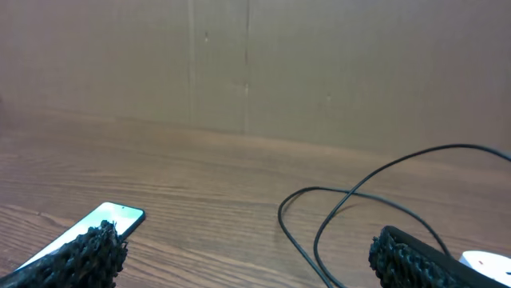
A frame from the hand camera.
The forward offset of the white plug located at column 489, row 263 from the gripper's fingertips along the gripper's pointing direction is 0.137 m.
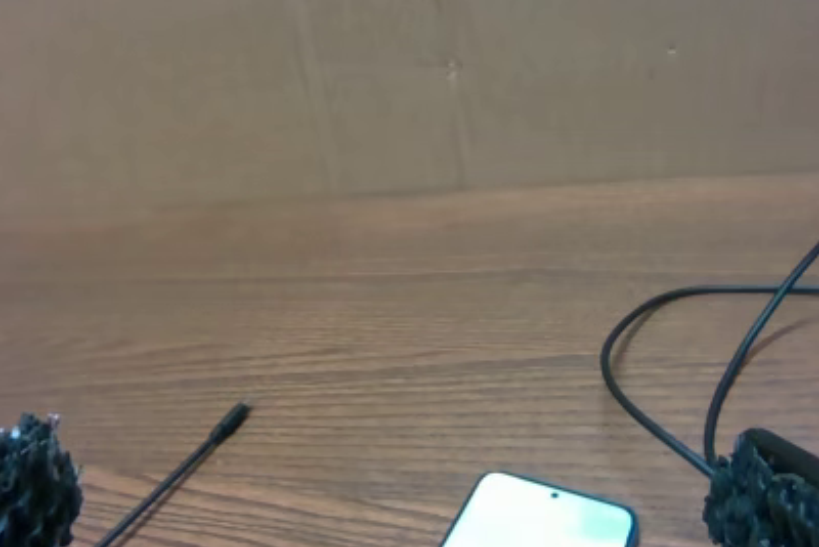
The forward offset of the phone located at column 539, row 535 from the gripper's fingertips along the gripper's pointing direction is 0.126 m.
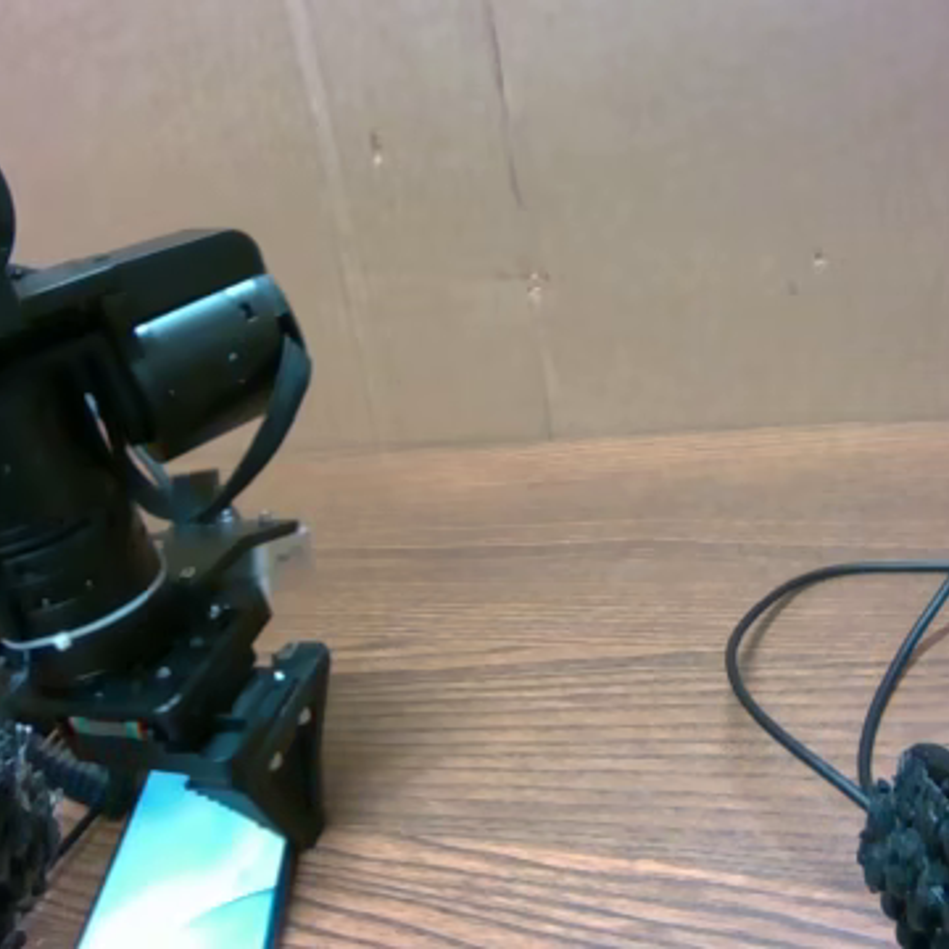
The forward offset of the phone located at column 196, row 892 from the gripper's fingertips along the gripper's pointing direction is 0.134 m.
